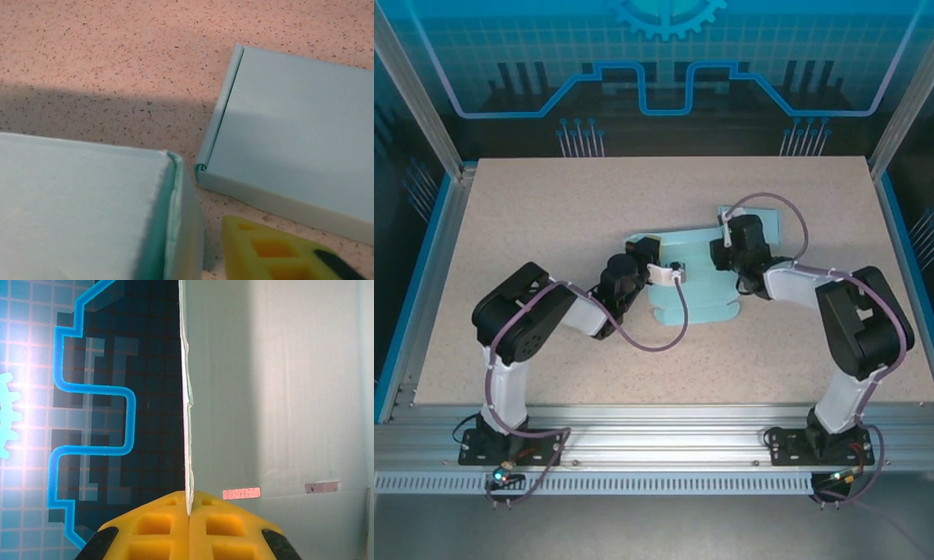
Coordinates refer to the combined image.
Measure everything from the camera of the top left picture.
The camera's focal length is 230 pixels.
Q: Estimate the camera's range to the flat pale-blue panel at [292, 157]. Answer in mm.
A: Around 128 millimetres.
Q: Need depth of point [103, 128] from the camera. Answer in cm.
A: Around 19.1 centimetres.
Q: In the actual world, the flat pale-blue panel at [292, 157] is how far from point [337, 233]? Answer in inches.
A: Around 2.5 inches.
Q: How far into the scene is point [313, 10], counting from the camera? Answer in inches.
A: Around 9.4 inches.
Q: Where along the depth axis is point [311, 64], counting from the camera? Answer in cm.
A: Around 15.4 centimetres.
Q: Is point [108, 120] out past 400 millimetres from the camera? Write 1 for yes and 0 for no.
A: 0
